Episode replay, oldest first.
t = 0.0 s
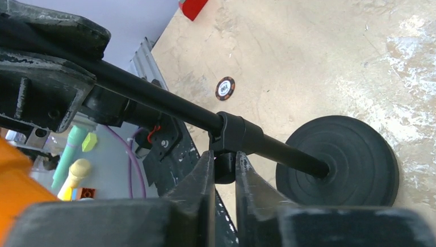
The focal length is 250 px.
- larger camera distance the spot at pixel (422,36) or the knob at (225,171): spot at pixel (422,36)
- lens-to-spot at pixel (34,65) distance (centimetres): 10
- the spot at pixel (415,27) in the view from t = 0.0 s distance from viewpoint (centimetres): 22
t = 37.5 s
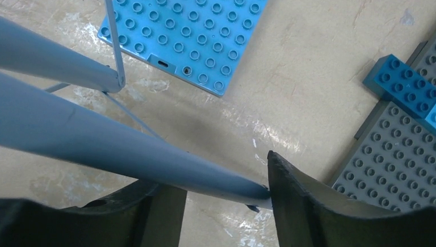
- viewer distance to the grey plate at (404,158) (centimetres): 24
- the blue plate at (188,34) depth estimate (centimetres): 23
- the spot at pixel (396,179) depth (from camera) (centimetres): 24
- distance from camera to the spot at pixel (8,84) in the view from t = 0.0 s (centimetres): 13
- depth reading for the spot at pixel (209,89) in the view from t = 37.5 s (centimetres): 23
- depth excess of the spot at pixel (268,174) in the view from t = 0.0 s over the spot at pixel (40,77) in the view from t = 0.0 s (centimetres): 18
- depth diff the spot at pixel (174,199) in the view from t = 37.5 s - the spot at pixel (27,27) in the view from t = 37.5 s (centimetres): -12
